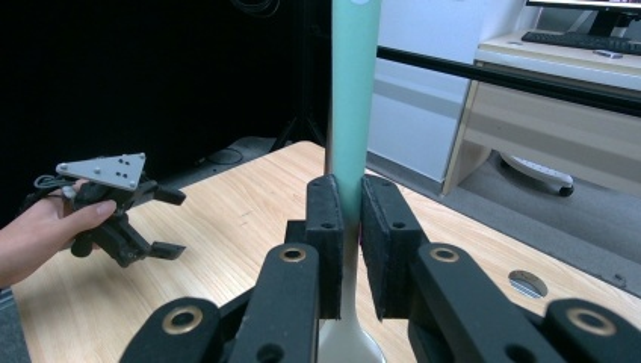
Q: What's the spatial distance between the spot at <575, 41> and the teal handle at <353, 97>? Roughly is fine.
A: ~162 cm
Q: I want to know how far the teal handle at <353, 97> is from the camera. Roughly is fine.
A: ~9 cm
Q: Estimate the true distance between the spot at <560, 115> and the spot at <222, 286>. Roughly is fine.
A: ~135 cm
